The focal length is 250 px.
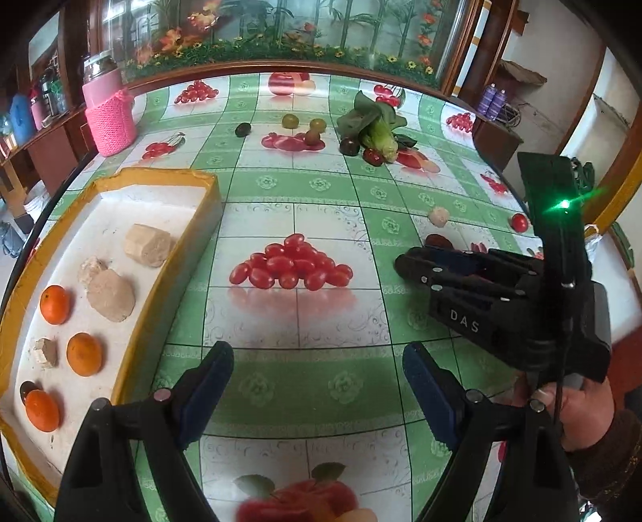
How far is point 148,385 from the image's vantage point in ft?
0.394

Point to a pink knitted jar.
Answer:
(110,117)

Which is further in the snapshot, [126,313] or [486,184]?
[486,184]

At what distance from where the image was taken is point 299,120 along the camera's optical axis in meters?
0.346

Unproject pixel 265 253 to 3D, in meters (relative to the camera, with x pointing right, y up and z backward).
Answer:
(-0.042, 0.019, -0.197)

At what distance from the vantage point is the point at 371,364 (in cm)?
16.1

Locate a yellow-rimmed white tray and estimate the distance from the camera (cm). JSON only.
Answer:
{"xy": [209, 209], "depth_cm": 17.5}

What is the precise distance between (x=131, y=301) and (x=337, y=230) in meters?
0.185

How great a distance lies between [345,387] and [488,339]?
94 mm

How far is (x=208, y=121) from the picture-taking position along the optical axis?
0.324m

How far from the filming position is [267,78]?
1.143ft

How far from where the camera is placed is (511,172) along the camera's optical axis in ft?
3.638

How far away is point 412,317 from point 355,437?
0.334ft

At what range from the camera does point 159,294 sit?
0.403 feet

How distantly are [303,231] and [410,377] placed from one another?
0.502 feet

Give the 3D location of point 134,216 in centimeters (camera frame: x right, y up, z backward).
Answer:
(-18.7, 6.2, -19.7)

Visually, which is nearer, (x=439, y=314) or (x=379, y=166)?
(x=439, y=314)

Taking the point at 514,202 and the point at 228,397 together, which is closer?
the point at 228,397

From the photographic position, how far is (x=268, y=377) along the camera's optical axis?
14.8cm
